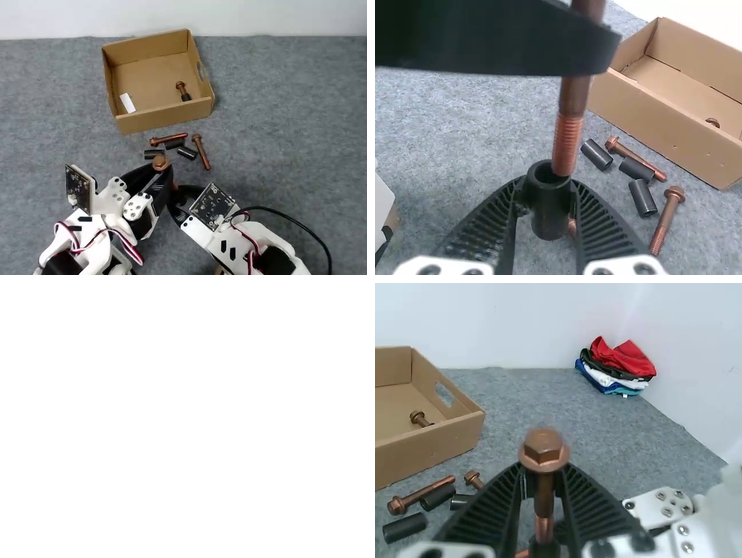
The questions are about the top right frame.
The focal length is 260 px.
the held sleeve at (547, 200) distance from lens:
11.2 cm.
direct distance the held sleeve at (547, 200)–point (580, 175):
16.5 cm.
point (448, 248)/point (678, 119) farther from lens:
Point (678, 119).
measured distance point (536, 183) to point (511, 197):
1.2 cm.
